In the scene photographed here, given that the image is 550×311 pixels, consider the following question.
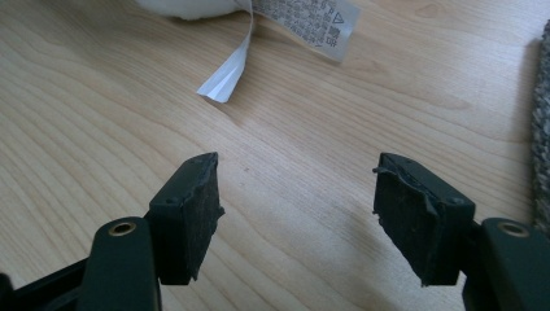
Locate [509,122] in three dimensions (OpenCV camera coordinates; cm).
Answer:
(11.5, -1.6, 13.7)

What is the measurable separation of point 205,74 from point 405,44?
120 mm

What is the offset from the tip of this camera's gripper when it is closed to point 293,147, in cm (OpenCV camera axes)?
(0.1, -1.1, 3.0)

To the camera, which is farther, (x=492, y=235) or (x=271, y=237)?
(x=271, y=237)

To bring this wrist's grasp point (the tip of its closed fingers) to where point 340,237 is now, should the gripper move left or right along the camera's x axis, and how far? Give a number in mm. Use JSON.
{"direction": "right", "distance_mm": 20}

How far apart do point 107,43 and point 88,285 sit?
19.4cm

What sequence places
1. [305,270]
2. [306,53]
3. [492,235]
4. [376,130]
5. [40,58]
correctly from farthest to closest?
[40,58], [306,53], [376,130], [305,270], [492,235]

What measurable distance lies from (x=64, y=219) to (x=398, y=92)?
0.18 m

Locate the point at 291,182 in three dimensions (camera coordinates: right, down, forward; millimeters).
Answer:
(8, 13, 134)

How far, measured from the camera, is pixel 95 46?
0.631ft

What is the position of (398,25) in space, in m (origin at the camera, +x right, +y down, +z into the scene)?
(0.077, -0.081, 0.174)

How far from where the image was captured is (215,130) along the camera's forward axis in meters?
0.15

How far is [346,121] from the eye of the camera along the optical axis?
146 mm

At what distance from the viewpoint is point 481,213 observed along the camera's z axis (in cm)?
12.0

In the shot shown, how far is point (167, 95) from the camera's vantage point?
0.17 m

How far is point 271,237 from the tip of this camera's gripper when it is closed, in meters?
0.03

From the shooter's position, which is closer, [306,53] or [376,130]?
[376,130]

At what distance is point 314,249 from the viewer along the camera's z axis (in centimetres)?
12.0

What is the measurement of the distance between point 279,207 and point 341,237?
0.03 metres

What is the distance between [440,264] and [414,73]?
0.12 metres

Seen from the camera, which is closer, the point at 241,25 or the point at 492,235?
the point at 492,235

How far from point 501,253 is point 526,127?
0.12 metres

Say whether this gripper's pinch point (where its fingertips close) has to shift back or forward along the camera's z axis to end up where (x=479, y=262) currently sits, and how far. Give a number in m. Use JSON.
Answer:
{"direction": "back", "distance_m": 0.050}

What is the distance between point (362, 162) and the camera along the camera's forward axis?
135 mm

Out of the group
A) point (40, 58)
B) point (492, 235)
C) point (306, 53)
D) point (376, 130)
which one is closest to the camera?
point (492, 235)

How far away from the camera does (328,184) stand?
0.433 feet

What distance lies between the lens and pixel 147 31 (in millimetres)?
194
